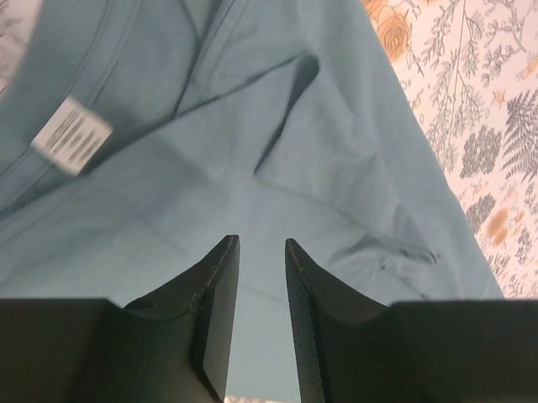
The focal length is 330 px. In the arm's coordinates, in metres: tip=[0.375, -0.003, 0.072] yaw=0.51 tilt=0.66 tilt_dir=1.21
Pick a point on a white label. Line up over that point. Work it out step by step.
White label: pixel (73, 134)
Where the gripper would land: (211, 197)
Error right in the image ~ -0.063 m
Error up in the image ~ 0.049 m
Image right, in the arm's axes = (cos(yaw), sin(yaw)) = (cos(0.51), sin(0.51)) = (0.873, 0.488)
Image up, in the arm's axes = (-sin(yaw), cos(yaw)) = (-0.488, 0.873)
Move = error right * image right + error up * image up = -0.063 * (0.873, 0.488) + 0.049 * (-0.488, 0.873) = (-0.079, 0.012) m
Goal = tip + move = (0.375, -0.003) + (-0.079, 0.012) = (0.296, 0.009) m
Length of the move = sqrt((-0.079)**2 + 0.012**2) = 0.080 m
Lined up already (within 0.02 m)? 0.080 >= 0.02, so no
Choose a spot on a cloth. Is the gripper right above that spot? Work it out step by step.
Cloth: pixel (261, 115)
Where the gripper would land: (211, 197)
Error right in the image ~ 0.031 m
Error up in the image ~ 0.045 m
Image right, in the arm's axes = (cos(yaw), sin(yaw)) = (cos(0.51), sin(0.51)) = (0.873, 0.488)
Image up, in the arm's axes = (-sin(yaw), cos(yaw)) = (-0.488, 0.873)
Move = error right * image right + error up * image up = 0.031 * (0.873, 0.488) + 0.045 * (-0.488, 0.873) = (0.005, 0.054) m
Goal = tip + move = (0.375, -0.003) + (0.005, 0.054) = (0.380, 0.051) m
Length of the move = sqrt(0.005**2 + 0.054**2) = 0.054 m
Lined up (within 0.02 m)? 0.054 >= 0.02, so no
